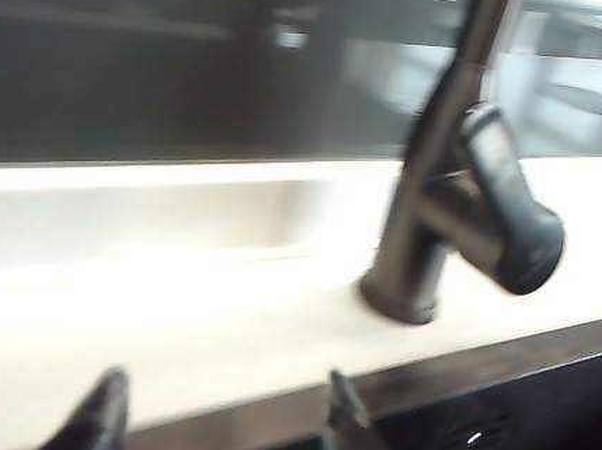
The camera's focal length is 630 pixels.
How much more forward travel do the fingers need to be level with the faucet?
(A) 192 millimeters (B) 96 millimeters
(A) 192 millimeters
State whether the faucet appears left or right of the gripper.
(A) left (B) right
(B) right
